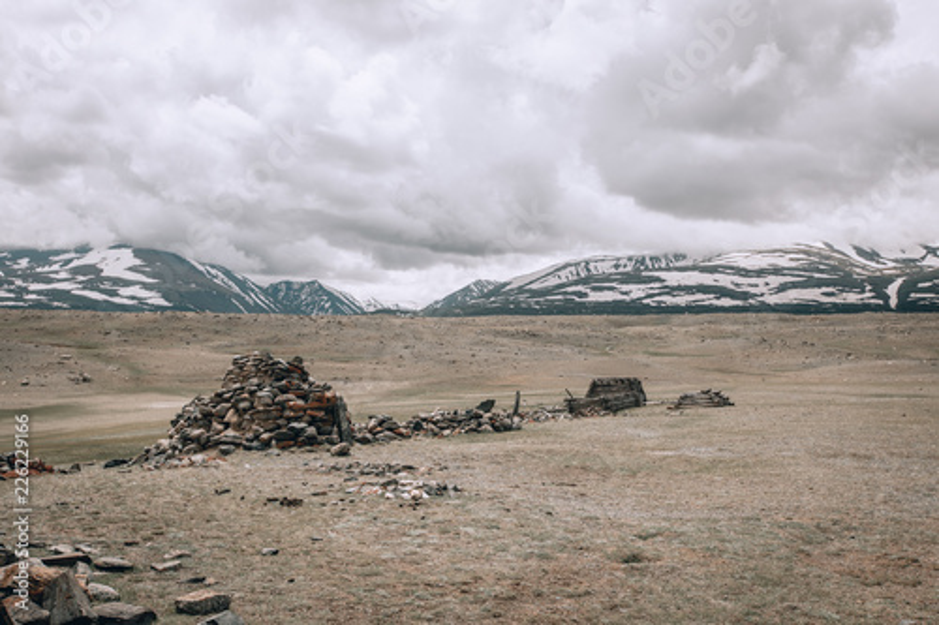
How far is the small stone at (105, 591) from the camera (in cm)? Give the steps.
Endpoints: (87, 590), (120, 597)
Real size ≈ 39.6 cm
Apparent size = √((120 - 87)² + (597 - 590)²) = 34 px
Focal length ≈ 560 px
Distance = focal length × real size / apparent size = 560 × 39.6 / 34 = 652.2 cm
